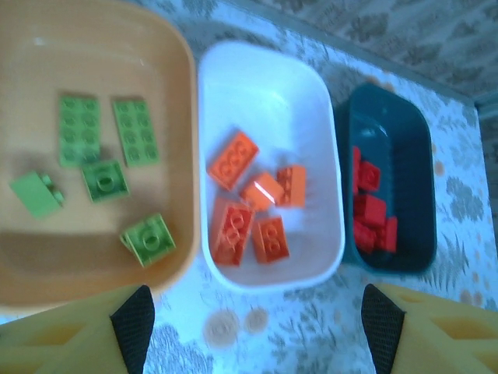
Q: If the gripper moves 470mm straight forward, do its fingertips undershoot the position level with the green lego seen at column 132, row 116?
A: No
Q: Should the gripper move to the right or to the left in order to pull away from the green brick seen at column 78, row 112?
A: Right
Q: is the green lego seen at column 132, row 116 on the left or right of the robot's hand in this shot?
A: Left
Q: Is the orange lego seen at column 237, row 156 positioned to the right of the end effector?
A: No
